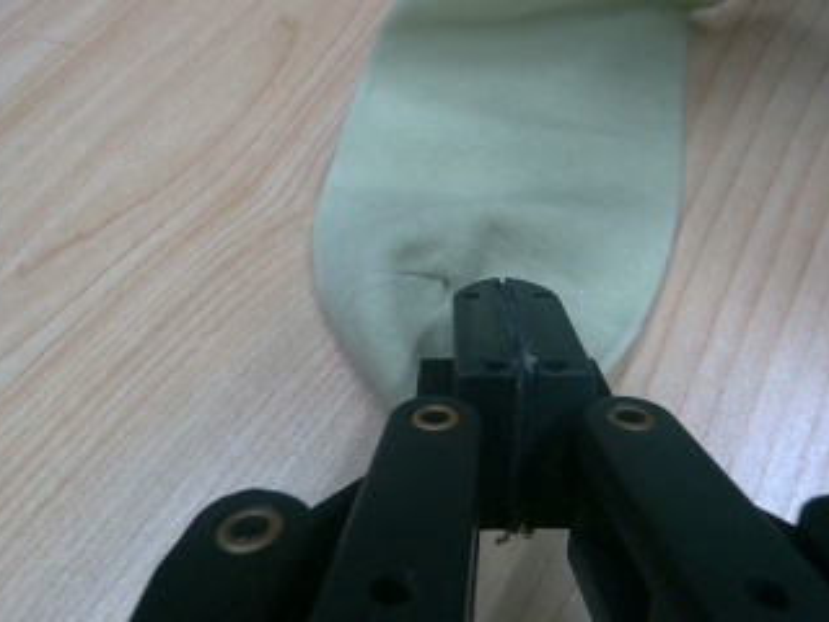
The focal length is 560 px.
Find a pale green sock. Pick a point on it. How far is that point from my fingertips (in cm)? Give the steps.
Where the fingertips would meet: pixel (496, 348), depth ~ 11.4 cm
Pale green sock: pixel (506, 169), depth ~ 11.8 cm
Ahead = object depth - fingertip depth = 11.8 - 11.4 = 0.4 cm
Right of the fingertips ~ 0.3 cm
Down from the fingertips ~ -3.7 cm
Total distance = sqrt(ahead**2 + right**2 + down**2) = sqrt(0.4**2 + 0.3**2 + (-3.7)**2) = 3.7 cm
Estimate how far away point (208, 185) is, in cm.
13.9
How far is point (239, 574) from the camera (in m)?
0.05
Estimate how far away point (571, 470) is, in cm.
7.5
